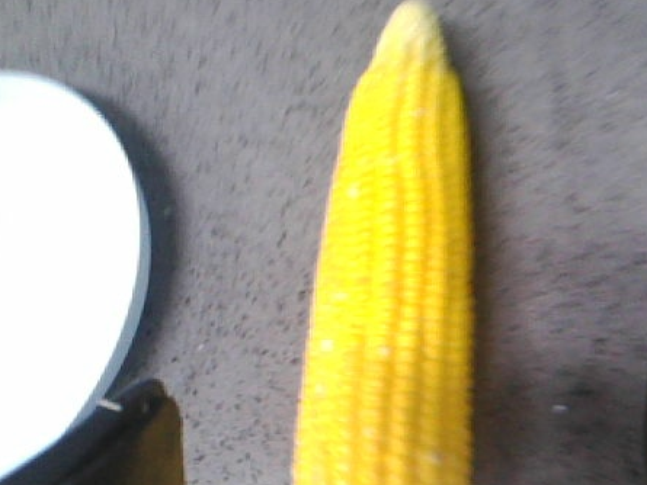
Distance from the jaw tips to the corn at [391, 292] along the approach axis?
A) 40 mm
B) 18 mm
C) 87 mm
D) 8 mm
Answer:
C
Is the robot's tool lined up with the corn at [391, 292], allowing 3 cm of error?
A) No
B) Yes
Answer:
B
